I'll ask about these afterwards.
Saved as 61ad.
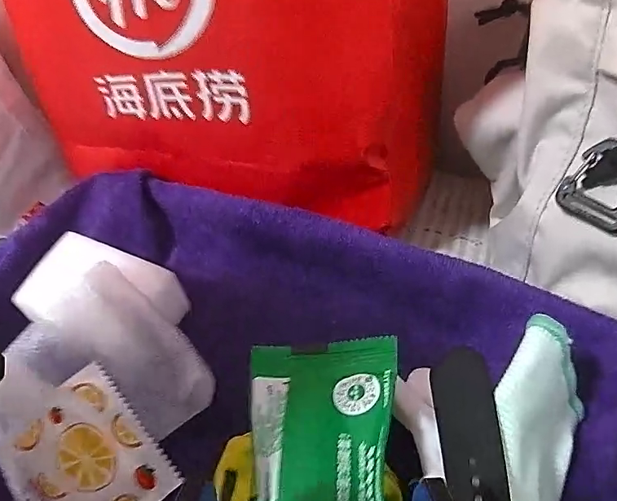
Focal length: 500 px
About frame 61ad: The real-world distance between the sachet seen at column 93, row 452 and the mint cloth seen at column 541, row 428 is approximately 173 millimeters.
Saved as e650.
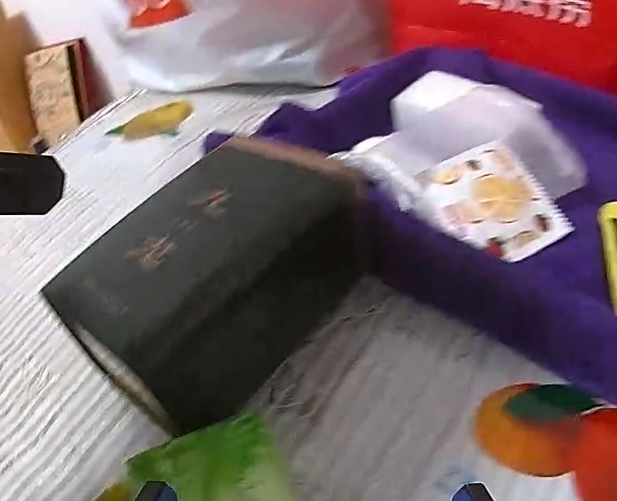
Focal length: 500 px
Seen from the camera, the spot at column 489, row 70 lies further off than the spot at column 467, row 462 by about 173 millimeters.
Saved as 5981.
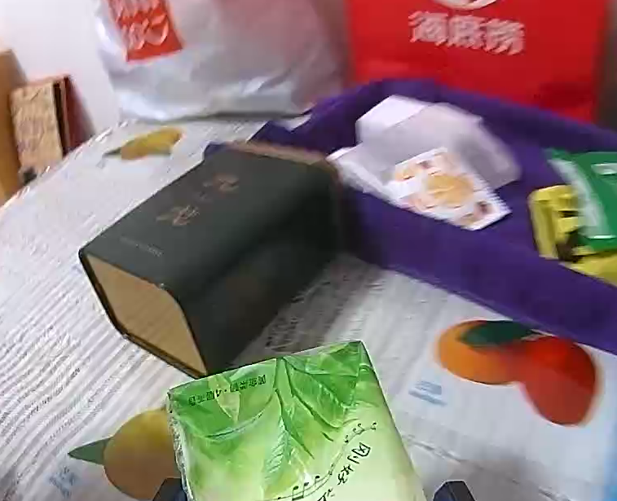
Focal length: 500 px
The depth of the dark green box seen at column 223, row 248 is 216 millimeters.
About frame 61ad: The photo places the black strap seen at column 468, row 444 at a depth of 142 millimeters.
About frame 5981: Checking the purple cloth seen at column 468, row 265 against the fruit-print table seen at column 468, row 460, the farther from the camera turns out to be the purple cloth.
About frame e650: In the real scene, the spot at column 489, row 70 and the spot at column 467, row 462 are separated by 285 millimeters, point to point.
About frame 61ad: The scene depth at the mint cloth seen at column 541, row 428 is 150 millimeters.
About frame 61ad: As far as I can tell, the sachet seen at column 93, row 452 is 179 millimeters from the camera.
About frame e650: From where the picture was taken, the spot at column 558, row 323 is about 176 millimeters away.
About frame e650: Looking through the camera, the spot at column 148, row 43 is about 415 millimeters away.
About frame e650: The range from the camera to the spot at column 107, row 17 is 429 millimeters.
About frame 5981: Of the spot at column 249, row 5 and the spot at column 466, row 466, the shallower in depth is the spot at column 466, row 466.
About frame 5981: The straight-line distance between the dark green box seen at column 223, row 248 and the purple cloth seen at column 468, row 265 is 123 millimeters.
